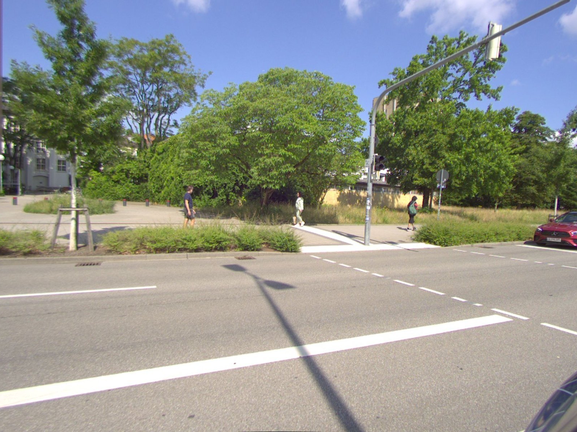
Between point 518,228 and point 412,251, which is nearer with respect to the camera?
point 412,251

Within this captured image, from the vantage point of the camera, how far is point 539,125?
125ft

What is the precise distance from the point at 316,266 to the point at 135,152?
117 ft

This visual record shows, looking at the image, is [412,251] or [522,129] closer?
[412,251]

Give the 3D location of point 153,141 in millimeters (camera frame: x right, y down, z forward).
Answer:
(-15208, -8053, 39755)

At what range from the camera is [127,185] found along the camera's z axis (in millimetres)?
38171

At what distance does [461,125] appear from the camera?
80.2 ft

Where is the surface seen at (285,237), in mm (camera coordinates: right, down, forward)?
(-102, 606, 10727)

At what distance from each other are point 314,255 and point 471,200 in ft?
138

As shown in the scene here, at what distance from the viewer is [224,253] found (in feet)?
31.9

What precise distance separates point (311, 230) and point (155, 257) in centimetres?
803

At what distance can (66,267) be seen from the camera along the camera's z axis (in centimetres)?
760

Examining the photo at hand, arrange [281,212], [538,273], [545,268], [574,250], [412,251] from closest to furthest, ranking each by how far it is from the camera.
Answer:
1. [538,273]
2. [545,268]
3. [412,251]
4. [574,250]
5. [281,212]

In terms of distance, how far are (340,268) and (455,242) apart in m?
7.72

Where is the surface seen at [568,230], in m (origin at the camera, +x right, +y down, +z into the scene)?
(10.98, 0.56, 14.26)

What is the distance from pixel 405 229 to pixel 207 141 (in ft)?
37.4

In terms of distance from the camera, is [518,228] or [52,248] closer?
[52,248]

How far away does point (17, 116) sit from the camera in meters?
8.26

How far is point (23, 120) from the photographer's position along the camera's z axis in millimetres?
8393

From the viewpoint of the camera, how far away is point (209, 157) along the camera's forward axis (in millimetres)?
16910

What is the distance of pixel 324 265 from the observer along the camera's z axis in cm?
864

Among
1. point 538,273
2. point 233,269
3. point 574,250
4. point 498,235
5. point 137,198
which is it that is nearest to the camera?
point 233,269

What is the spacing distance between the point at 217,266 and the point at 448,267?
5654 millimetres
